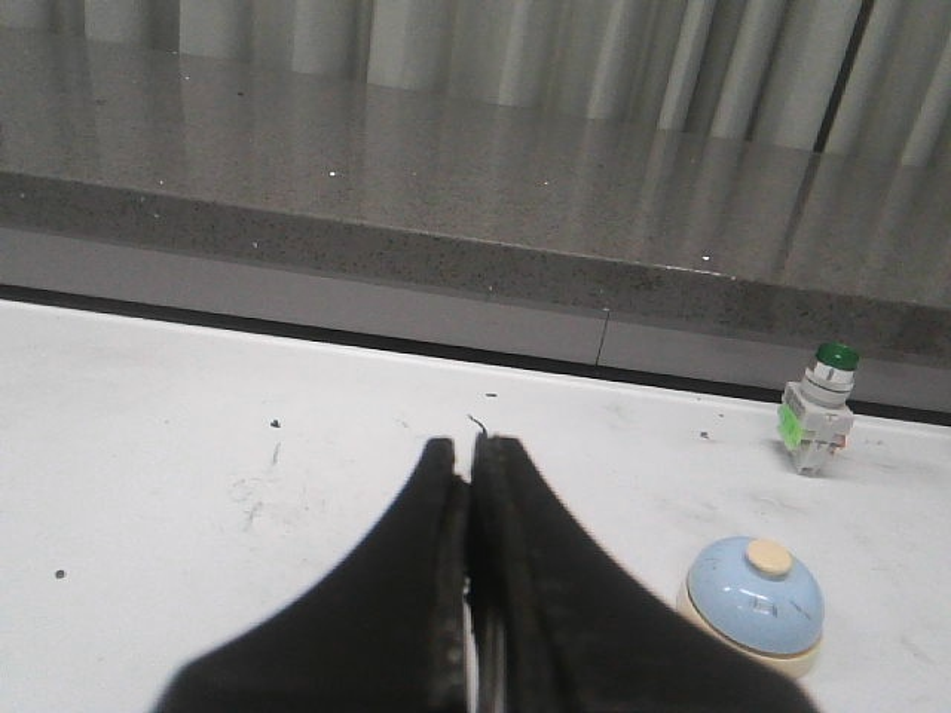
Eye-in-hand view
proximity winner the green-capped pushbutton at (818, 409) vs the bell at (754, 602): The bell
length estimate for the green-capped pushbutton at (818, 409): 83 mm
